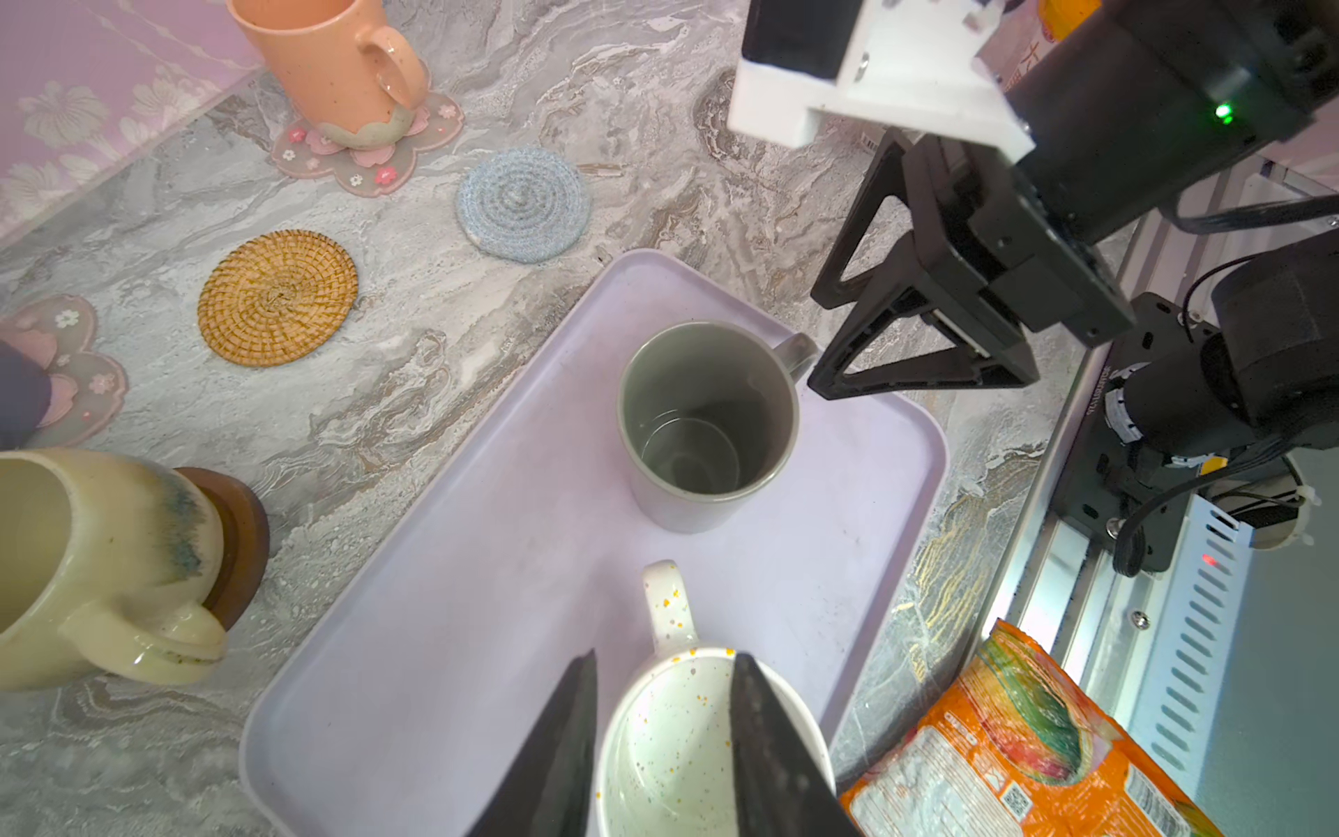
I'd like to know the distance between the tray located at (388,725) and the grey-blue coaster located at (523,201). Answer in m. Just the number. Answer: 0.342
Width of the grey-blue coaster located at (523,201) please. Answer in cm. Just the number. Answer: 10.1
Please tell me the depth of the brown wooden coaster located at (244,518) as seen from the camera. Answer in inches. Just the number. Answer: 11.1
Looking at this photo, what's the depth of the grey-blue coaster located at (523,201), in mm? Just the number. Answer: 376
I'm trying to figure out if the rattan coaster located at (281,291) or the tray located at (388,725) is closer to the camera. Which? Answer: tray
